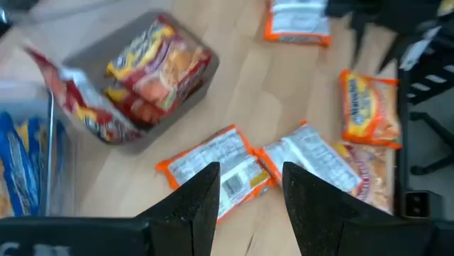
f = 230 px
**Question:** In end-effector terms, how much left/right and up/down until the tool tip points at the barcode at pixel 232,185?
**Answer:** 1 cm left and 13 cm down.

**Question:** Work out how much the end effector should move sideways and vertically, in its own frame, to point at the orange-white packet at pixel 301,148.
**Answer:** To center the orange-white packet at pixel 301,148 on the tool axis, the gripper moves 11 cm right and 10 cm down.

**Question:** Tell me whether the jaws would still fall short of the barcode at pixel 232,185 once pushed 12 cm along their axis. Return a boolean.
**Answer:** true

